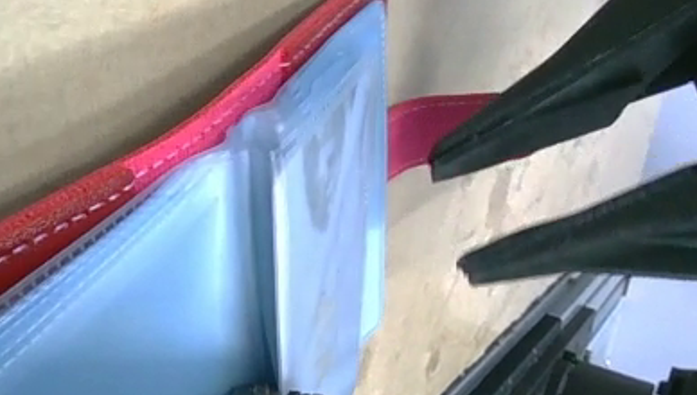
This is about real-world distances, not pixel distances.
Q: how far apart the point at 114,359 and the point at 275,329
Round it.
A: approximately 4 centimetres
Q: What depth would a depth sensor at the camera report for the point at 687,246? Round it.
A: approximately 18 centimetres
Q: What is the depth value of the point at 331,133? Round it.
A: approximately 15 centimetres
